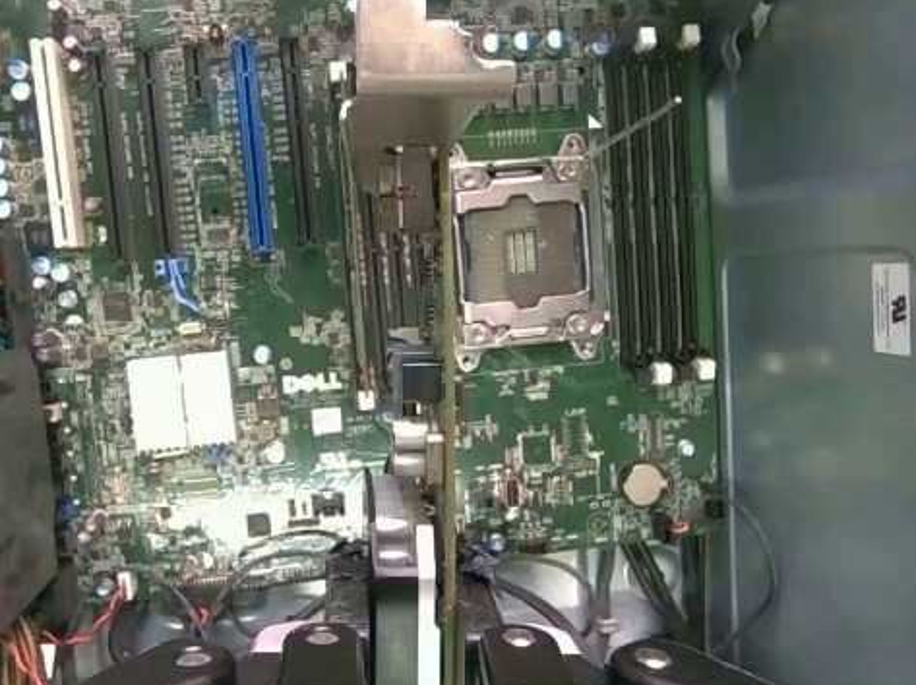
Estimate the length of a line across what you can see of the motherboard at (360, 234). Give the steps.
Real size ≈ 30.2 cm
Opposite edges: (31, 270), (703, 198)
Size in pixels = √((703 − 31)² + (270 − 198)²) = 676 px
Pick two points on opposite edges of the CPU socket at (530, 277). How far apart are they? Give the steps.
Real size ≈ 8.3 cm
Opposite edges: (523, 160), (534, 344)
Size in pixels = √((534 − 523)² + (344 − 160)²) = 184 px
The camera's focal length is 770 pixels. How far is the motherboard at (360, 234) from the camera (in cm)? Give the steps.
Distance from the camera = focal length × real size / size in pixels = 770 × 30.2 / 676 = 34.4 cm
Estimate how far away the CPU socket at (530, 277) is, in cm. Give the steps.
Distance from the camera = focal length × real size / size in pixels = 770 × 8.3 / 184 = 34.7 cm
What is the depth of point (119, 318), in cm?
33.7
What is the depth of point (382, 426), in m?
0.350
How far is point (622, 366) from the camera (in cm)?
35.7
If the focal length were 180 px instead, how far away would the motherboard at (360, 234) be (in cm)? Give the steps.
Distance from the camera = focal length × real size / size in pixels = 180 × 30.2 / 676 = 8.0 cm
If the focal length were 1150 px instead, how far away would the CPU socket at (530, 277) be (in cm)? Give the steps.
Distance from the camera = focal length × real size / size in pixels = 1150 × 8.3 / 184 = 51.9 cm
